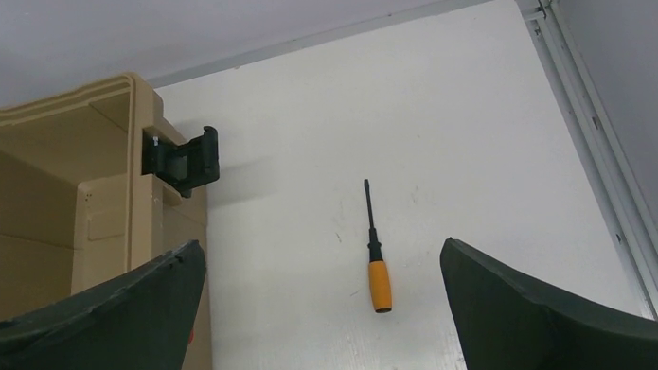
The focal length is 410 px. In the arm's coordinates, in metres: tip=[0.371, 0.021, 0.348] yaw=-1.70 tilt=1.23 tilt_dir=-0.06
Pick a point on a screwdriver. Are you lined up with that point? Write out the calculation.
Screwdriver: pixel (378, 269)
Spot straight below the gripper: (383, 305)
Gap right in the picture ≈ -0.003 m
Gap up in the picture ≈ 0.040 m
Picture right, in the arm's axes = (cos(yaw), sin(yaw)) = (cos(-1.70), sin(-1.70)) = (-0.129, -0.992)
Picture up, in the arm's axes = (-sin(yaw), cos(yaw)) = (0.992, -0.129)
Move = gap right * picture right + gap up * picture up = -0.003 * (-0.129, -0.992) + 0.040 * (0.992, -0.129) = (0.040, -0.002) m
Target = tip + move = (0.371, 0.021) + (0.040, -0.002) = (0.411, 0.019) m
Distance to move = sqrt(0.040^2 + (-0.002)^2) = 0.040 m
Lined up (within 0.02 m)? 0.040 >= 0.02, so no
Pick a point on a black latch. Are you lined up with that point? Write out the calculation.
Black latch: pixel (183, 165)
Spot straight below the gripper: (383, 305)
Gap right in the picture ≈ -0.188 m
Gap up in the picture ≈ 0.133 m
Picture right, in the arm's axes = (cos(yaw), sin(yaw)) = (cos(-1.70), sin(-1.70)) = (-0.129, -0.992)
Picture up, in the arm's axes = (-sin(yaw), cos(yaw)) = (0.992, -0.129)
Move = gap right * picture right + gap up * picture up = -0.188 * (-0.129, -0.992) + 0.133 * (0.992, -0.129) = (0.156, 0.169) m
Target = tip + move = (0.371, 0.021) + (0.156, 0.169) = (0.527, 0.190) m
Distance to move = sqrt(0.156^2 + 0.169^2) = 0.230 m
Lined up (within 0.02 m)? 0.230 >= 0.02, so no
